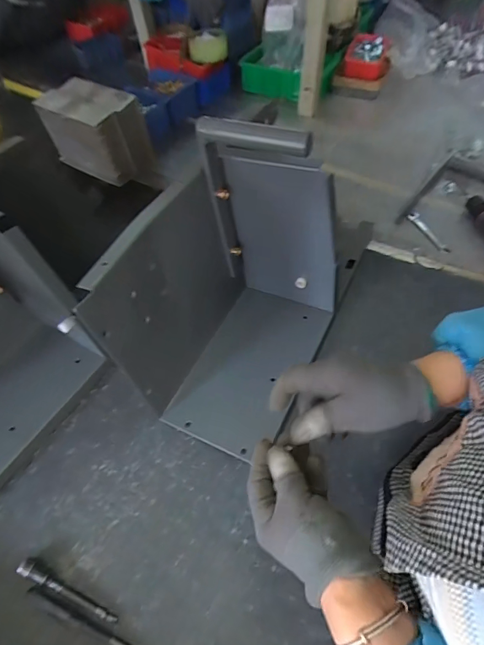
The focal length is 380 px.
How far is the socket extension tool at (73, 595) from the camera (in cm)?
43.0
